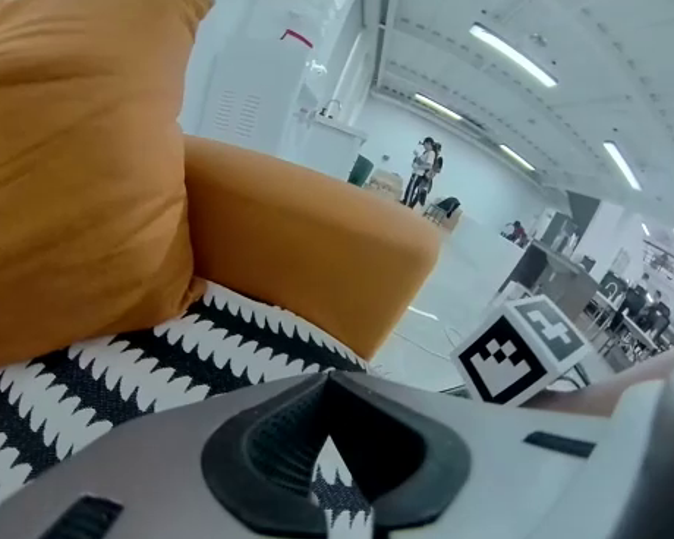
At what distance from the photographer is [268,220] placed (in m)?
0.21

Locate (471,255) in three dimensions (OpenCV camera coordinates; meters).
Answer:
(2.190, -0.225, 3.290)

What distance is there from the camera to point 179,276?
7.24 inches

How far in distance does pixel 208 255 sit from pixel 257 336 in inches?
4.32

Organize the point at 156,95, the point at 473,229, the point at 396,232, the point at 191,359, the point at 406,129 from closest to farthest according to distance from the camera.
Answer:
the point at 156,95 < the point at 191,359 < the point at 396,232 < the point at 473,229 < the point at 406,129

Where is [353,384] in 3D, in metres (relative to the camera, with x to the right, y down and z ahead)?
(0.008, 0.052, 0.092)

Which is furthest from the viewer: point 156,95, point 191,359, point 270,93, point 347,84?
point 347,84

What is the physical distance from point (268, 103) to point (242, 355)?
642mm

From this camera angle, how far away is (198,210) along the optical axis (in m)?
0.21

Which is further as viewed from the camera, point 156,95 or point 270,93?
point 270,93

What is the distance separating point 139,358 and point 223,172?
19.1 centimetres

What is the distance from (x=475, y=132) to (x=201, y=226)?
6.46m

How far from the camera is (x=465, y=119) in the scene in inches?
163.94

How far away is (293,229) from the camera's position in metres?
0.22

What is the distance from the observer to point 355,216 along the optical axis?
0.21m

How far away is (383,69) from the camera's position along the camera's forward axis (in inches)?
141.74

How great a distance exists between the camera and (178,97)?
0.13m

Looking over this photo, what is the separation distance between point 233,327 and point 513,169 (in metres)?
7.00

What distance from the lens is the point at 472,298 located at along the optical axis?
174.9 centimetres

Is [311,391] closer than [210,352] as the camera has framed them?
Yes

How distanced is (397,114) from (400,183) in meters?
2.35

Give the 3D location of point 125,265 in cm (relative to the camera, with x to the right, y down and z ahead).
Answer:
(-15.8, -0.2, 12.4)

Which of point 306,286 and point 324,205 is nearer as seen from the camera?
point 324,205
